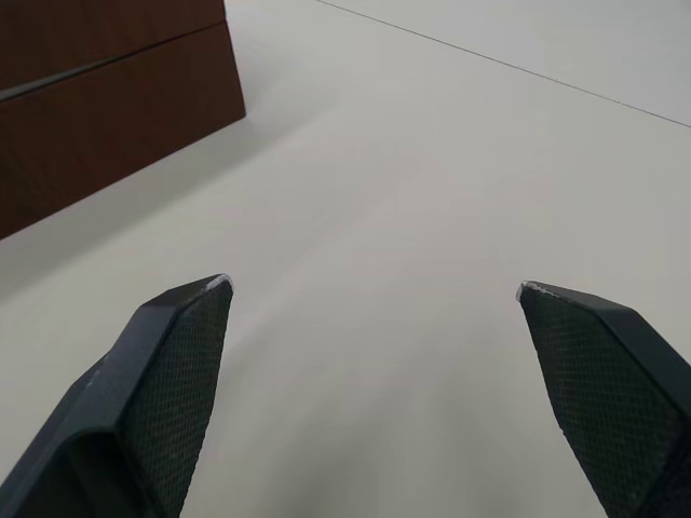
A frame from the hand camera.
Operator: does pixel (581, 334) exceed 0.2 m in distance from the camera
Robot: nope
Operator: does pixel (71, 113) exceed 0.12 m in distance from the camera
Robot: yep
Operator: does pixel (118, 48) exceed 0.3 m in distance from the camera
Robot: nope
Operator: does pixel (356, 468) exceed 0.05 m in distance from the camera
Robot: yep
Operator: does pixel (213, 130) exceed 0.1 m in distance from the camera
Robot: yep
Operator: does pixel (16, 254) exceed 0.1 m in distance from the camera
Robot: yep
